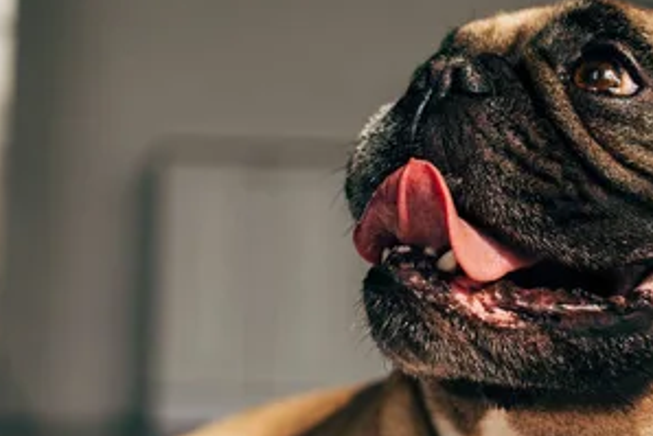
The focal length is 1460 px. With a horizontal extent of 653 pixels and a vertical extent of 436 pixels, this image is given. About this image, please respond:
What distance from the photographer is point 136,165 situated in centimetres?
434

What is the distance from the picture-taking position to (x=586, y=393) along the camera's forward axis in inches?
38.0

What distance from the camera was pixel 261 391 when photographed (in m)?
3.95

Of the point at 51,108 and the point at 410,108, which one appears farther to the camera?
the point at 51,108

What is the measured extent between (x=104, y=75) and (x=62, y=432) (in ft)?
3.44

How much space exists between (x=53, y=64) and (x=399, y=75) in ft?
3.40

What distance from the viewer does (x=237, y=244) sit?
13.0ft

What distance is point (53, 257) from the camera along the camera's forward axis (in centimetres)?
432

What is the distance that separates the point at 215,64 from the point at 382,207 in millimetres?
3467

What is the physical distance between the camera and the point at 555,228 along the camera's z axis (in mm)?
946

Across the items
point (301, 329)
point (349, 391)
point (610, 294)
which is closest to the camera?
point (610, 294)

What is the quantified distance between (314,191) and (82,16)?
93 centimetres

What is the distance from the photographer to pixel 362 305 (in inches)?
39.4

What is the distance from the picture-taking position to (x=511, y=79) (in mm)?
1012

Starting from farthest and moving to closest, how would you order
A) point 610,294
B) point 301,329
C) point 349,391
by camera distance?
point 301,329 > point 349,391 > point 610,294

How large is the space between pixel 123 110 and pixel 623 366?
352 cm

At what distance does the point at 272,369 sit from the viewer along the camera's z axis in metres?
3.97

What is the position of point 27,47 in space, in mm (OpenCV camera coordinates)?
(-878, -502, 4295)

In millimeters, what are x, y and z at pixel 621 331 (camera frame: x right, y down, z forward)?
(191, 74, 941)

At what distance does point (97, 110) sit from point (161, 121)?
7.5 inches

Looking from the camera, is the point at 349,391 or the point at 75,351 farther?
the point at 75,351

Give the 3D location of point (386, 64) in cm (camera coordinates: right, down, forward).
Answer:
(18, -47, 445)

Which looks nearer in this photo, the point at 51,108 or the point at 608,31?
the point at 608,31
